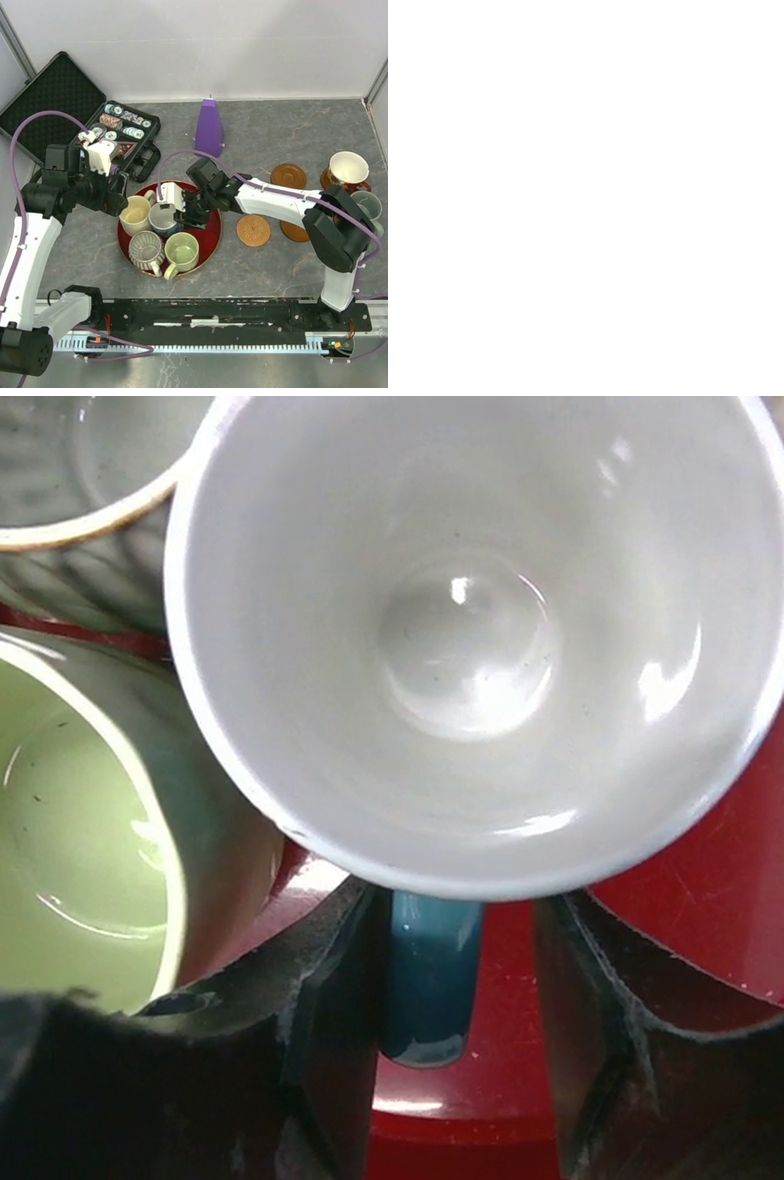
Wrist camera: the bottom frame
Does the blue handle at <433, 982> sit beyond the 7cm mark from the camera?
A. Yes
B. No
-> A. Yes
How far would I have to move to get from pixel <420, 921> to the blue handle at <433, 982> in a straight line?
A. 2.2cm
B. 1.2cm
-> B. 1.2cm
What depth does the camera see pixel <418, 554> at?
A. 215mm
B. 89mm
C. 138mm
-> C. 138mm
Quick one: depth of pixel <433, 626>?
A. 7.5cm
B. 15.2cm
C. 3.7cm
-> B. 15.2cm
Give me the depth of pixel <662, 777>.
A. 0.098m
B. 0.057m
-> A. 0.098m
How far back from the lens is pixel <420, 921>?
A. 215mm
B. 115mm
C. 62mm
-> B. 115mm
